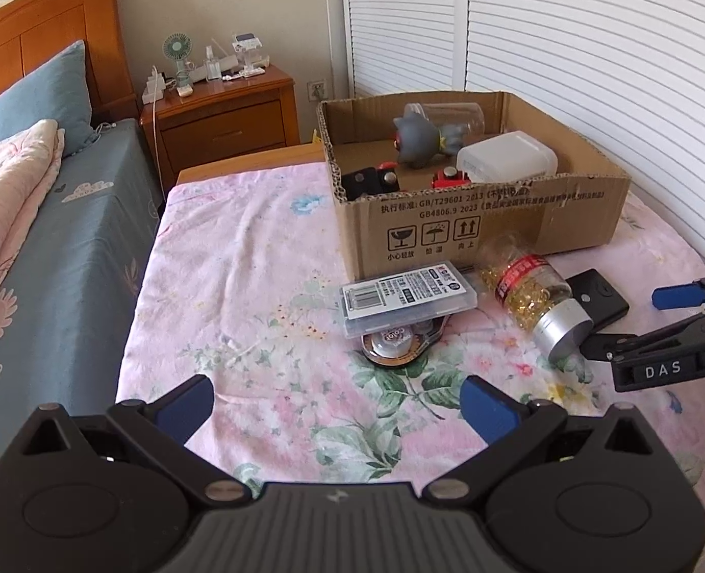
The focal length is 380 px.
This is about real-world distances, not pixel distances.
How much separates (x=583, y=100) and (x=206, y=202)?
609mm

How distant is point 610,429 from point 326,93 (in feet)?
5.38

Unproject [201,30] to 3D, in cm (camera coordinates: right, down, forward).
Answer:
(-54.0, -94.1, 107.9)

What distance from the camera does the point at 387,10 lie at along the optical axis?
3.151 ft

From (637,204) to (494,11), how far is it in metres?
0.51

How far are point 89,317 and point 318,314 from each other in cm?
35.7

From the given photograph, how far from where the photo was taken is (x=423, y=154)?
36.9 centimetres

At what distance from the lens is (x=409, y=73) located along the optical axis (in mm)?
1014

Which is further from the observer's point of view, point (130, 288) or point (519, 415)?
point (130, 288)

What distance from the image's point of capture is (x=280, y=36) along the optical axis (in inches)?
48.23

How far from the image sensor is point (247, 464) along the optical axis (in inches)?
7.53

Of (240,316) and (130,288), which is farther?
(130,288)

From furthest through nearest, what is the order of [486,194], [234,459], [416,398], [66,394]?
[66,394]
[486,194]
[416,398]
[234,459]

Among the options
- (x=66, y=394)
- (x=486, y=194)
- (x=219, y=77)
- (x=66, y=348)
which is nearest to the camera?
(x=486, y=194)

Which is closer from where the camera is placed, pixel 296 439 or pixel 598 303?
pixel 296 439

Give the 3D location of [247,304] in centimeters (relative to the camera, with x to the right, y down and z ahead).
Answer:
(-7.9, 1.3, 27.9)

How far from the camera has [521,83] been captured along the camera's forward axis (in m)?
0.62

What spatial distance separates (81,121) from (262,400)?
1077 millimetres

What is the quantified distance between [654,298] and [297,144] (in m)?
1.12

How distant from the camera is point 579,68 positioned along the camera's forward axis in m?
0.48

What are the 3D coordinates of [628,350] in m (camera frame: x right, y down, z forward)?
(0.157, 0.036, 0.173)

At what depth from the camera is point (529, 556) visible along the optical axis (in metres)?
0.04

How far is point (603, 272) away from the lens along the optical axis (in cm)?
28.3
